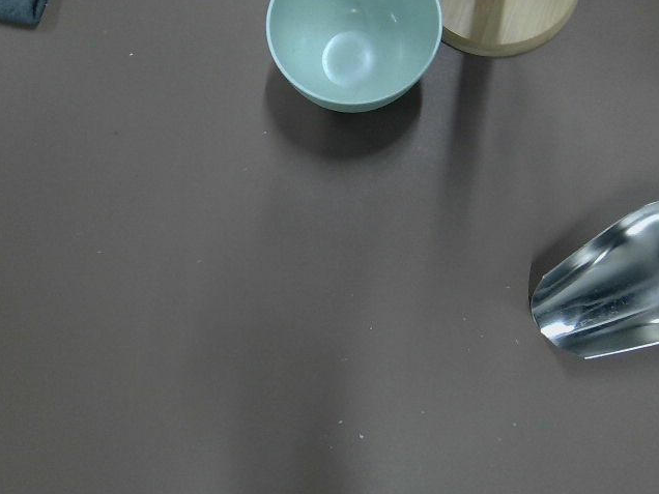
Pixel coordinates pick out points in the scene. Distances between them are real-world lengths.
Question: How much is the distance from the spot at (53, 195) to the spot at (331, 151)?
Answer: 24.0 centimeters.

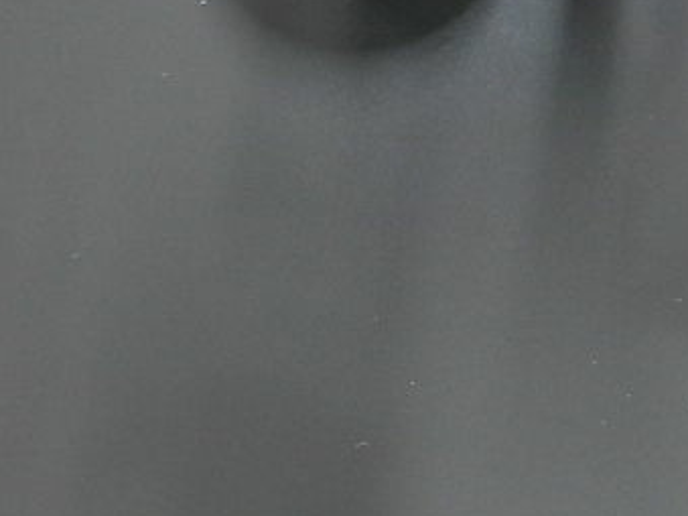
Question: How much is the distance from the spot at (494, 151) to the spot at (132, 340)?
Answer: 17.1 centimeters.

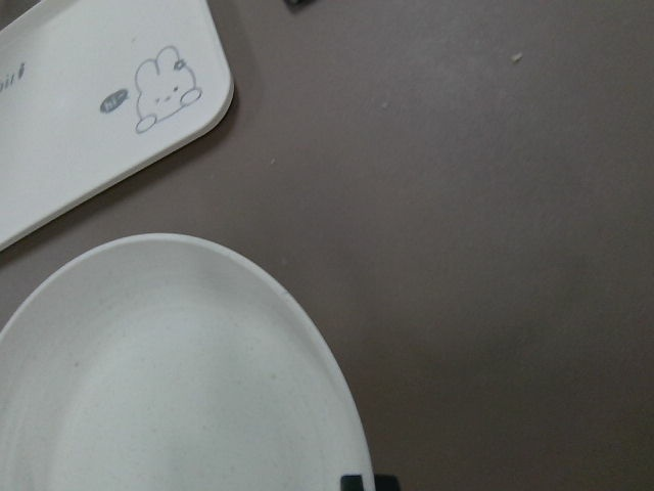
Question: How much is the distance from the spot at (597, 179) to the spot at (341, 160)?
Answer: 13.4 centimeters.

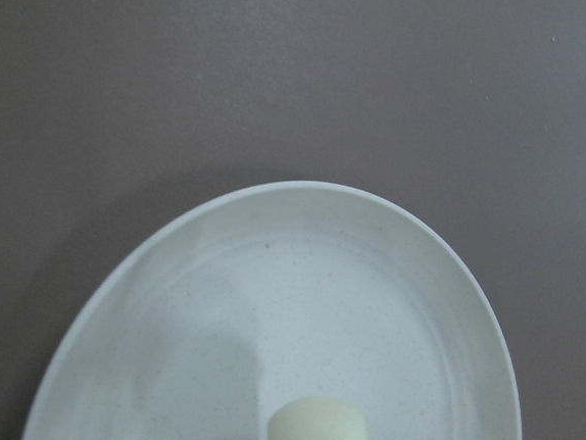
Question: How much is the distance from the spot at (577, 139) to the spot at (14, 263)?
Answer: 32.8 centimeters.

